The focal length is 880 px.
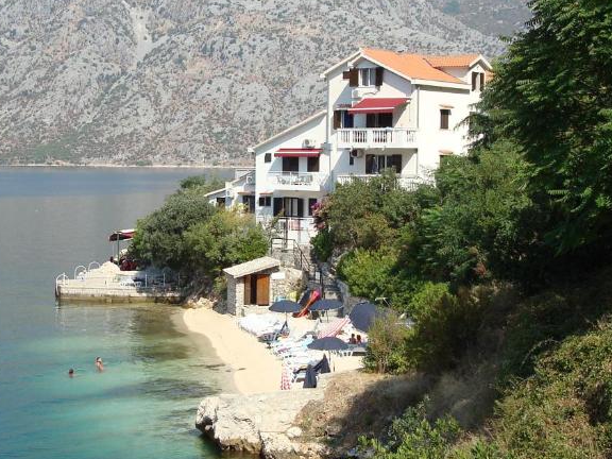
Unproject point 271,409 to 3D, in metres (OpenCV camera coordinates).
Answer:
(-1.16, 5.96, 29.43)

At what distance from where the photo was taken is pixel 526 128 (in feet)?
67.2

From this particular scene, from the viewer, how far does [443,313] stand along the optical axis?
89.8 ft

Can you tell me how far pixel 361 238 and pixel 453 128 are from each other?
9957 mm

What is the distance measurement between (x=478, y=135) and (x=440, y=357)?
2136 centimetres

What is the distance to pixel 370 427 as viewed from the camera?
90.3 ft

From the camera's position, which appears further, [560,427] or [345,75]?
[345,75]

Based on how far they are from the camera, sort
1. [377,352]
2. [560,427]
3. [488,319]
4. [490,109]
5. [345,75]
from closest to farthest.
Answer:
[560,427]
[488,319]
[377,352]
[490,109]
[345,75]

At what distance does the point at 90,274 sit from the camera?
59896mm

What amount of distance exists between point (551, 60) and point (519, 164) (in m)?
11.6

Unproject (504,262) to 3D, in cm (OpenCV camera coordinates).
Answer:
(562, 94, 2547)

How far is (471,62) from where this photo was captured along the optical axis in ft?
170

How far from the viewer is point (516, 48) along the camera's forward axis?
20.5 meters

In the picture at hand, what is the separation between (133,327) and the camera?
4720 centimetres

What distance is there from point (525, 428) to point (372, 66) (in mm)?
35239

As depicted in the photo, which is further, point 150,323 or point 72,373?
point 150,323

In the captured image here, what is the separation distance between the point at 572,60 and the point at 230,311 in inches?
1305

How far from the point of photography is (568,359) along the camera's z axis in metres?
18.5

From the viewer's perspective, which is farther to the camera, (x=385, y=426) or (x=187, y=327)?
(x=187, y=327)

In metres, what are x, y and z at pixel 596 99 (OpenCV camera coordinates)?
(6.16, -2.77, 19.00)

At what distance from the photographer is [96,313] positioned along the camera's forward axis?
51.4 meters

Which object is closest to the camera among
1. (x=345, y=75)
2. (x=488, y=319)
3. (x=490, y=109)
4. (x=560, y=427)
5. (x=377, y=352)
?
(x=560, y=427)

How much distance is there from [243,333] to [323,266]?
6477 mm
